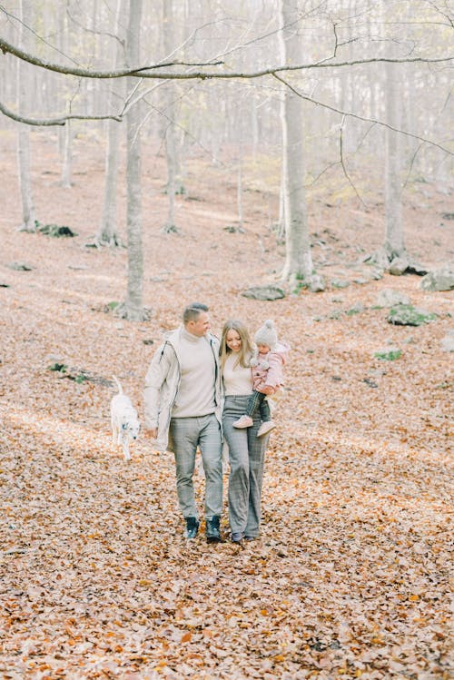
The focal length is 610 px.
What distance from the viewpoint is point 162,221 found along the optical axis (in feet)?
85.0

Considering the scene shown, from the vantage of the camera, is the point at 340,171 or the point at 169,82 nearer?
the point at 169,82

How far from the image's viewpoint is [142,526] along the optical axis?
229 inches

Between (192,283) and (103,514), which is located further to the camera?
(192,283)

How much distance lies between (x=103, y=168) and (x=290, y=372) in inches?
989

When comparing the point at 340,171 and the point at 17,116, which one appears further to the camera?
the point at 340,171

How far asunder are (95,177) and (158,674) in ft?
100

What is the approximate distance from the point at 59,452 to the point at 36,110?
41.7 m

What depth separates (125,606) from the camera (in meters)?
4.29

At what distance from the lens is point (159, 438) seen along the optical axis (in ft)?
16.9

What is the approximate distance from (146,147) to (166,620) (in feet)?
130

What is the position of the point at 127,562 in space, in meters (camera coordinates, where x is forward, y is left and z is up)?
(5.03, 0.82, -1.85)

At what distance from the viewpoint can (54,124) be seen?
18.0 ft

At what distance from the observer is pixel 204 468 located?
5.33 metres

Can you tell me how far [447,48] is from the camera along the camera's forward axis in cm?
1455

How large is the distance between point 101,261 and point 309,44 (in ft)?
48.5

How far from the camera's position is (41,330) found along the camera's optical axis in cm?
1227

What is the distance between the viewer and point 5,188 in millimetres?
27047

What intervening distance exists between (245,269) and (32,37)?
382 inches

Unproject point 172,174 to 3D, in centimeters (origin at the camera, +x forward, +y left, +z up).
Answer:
(2408, 218, 657)

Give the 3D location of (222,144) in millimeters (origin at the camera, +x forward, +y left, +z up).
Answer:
(46906, 316, 15112)

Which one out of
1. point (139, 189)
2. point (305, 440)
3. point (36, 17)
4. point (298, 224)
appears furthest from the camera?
point (36, 17)

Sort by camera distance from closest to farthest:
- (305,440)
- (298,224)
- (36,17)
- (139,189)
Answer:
1. (305,440)
2. (139,189)
3. (298,224)
4. (36,17)
